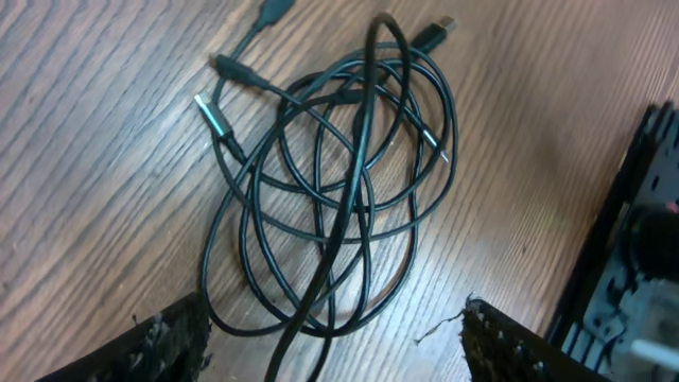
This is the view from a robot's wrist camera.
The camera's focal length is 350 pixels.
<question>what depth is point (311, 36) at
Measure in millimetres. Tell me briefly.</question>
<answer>Relative to the camera, point (311, 36) sits at a depth of 241mm.</answer>
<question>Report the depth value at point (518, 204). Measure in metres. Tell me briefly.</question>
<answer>The distance between the lens and point (518, 204) is 0.305m.</answer>
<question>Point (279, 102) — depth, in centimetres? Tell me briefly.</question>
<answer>From the viewpoint of this photo, point (279, 102) is 23.4cm away.</answer>
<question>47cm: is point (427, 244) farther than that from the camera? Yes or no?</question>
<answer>no</answer>
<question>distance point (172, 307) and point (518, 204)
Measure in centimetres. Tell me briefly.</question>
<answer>The estimated distance from point (518, 204) to point (172, 307) is 29.9cm.</answer>
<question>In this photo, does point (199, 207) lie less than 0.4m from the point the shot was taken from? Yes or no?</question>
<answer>yes</answer>
